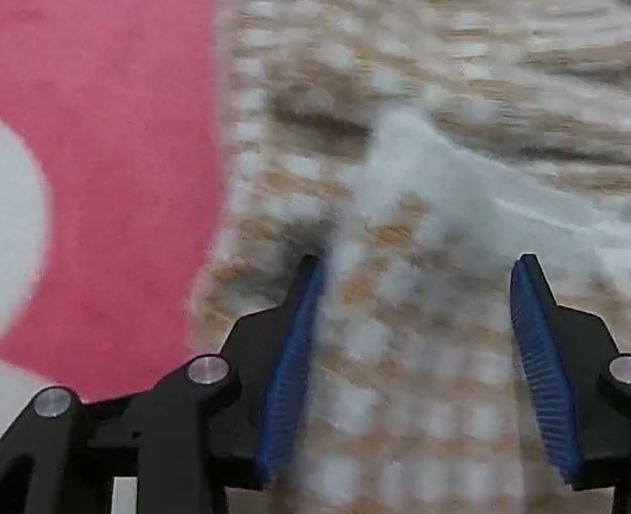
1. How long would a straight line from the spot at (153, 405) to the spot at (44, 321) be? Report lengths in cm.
around 6.1 cm
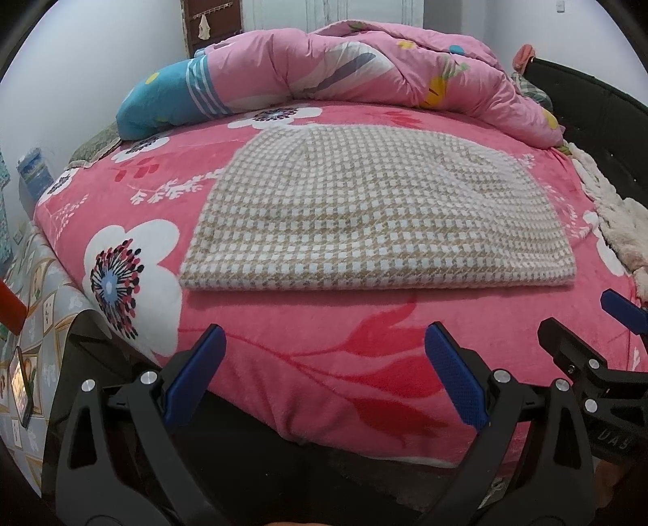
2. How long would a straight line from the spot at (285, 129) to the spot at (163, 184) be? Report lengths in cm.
around 23.5 cm
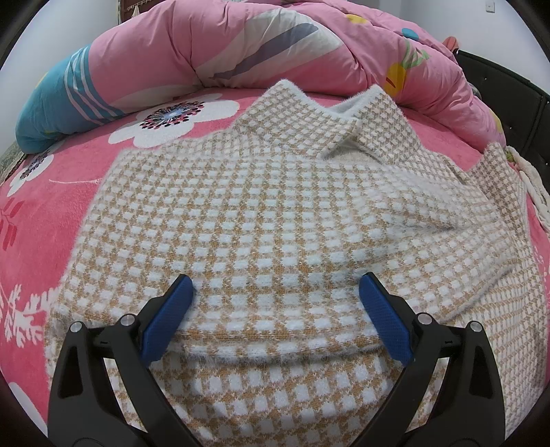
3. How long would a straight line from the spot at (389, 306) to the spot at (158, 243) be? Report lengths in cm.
around 13.7 cm
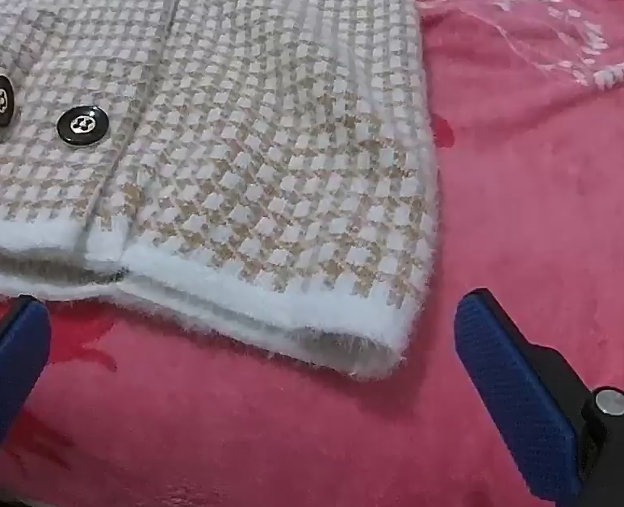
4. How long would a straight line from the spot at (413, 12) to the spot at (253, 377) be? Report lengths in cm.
around 24.3 cm
